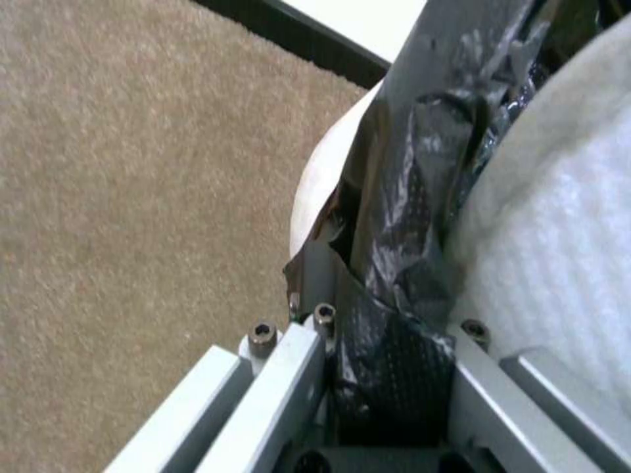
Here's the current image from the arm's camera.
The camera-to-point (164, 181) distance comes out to 36.2 centimetres.
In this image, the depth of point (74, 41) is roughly 34.2 centimetres.
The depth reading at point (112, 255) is 33.3 centimetres.
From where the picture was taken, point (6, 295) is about 29.3 centimetres away.
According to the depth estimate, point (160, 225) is 35.5 centimetres from the camera.
